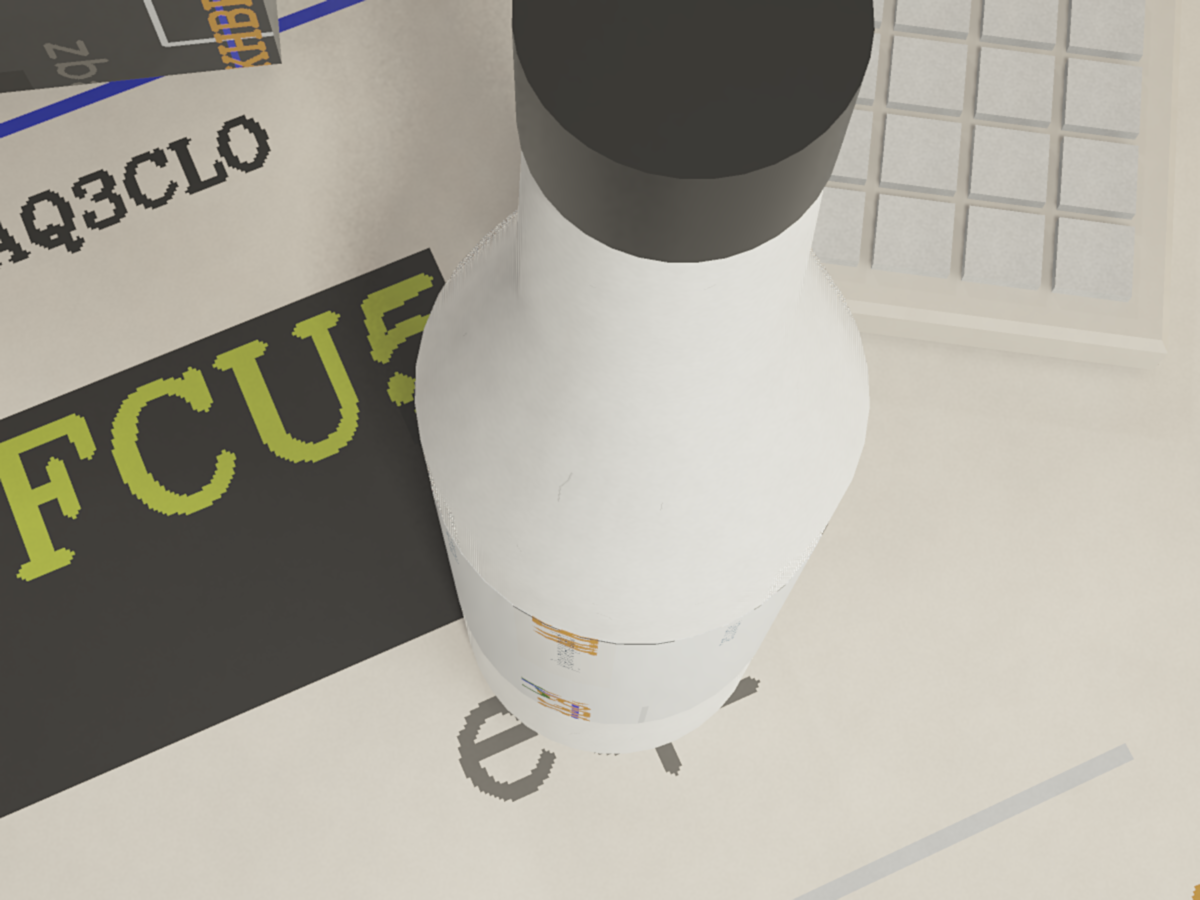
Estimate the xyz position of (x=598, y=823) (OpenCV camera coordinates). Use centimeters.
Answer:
(0.0, 7.4, 35.6)

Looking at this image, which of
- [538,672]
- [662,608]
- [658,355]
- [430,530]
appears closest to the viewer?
[658,355]

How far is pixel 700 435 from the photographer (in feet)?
0.656

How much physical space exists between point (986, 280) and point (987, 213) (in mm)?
15

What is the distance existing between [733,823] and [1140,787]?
0.270 feet

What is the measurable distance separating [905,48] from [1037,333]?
0.226 ft

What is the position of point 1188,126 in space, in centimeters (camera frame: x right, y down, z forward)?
(13.2, -7.3, 40.4)

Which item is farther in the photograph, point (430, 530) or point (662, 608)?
point (430, 530)

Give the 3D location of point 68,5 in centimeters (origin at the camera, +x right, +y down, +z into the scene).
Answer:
(-10.9, -9.1, 37.0)

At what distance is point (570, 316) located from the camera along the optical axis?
0.595 ft

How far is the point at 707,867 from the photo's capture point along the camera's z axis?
35.4 cm

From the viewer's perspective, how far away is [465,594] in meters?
0.289

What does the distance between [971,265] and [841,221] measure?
0.028m

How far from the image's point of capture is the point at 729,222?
15.3 centimetres

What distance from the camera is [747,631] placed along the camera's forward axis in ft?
0.883

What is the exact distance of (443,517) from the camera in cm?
25.2

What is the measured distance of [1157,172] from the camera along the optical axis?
1.264ft

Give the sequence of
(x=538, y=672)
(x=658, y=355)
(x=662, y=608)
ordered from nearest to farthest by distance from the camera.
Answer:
(x=658, y=355) < (x=662, y=608) < (x=538, y=672)

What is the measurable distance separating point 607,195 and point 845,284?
0.231 meters

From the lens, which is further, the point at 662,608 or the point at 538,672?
the point at 538,672

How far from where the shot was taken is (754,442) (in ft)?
0.675

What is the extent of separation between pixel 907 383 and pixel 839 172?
0.047 metres
